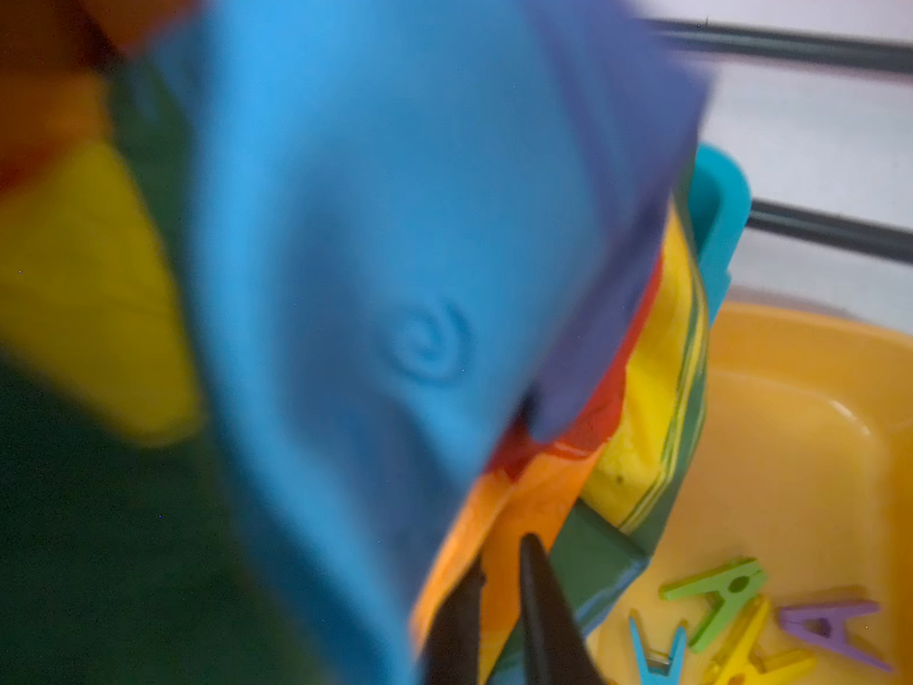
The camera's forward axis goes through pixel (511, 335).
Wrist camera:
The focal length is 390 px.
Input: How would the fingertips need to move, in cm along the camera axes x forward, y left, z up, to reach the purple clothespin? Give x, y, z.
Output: [11.5, -17.0, -9.4]
